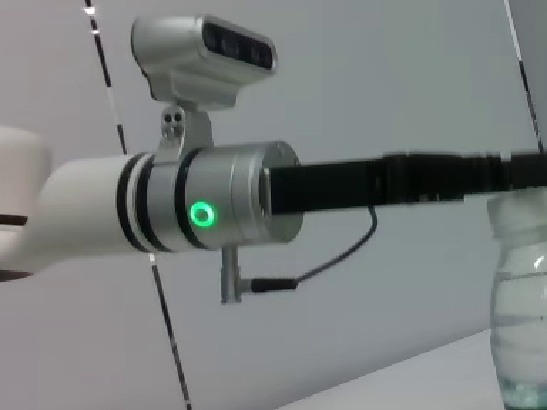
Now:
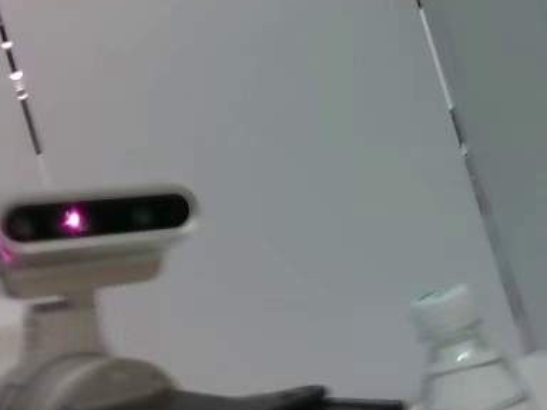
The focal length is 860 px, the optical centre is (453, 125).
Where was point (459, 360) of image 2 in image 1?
[533, 265]
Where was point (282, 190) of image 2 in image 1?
[341, 119]
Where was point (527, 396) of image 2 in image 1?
out of view
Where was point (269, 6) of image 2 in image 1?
out of view
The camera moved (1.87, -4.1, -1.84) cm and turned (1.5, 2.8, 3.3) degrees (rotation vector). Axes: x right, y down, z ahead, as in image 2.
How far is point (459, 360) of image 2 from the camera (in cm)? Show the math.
Same point in image 1: (533, 265)
Lens distortion: small
Corrected for the turn = (533, 265) rotated by (-1.5, -2.8, -3.3) degrees = (500, 284)
Disparity in y = 284 - 360 = -76 px
Pixels from centre = 284 - 125 = 159 px
Depth = (focal length · move down - pixels from centre · move ahead) / disparity = (860 · (-4.1) - 159 · (-1.84)) / (-76) = (-3526 - (-292.56)) / (-76) = -3233.44 / (-76) = 42.5 cm
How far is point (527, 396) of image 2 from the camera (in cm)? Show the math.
Same point in image 1: out of view, so can't triangulate
Estimated depth ≈ 43.6 cm
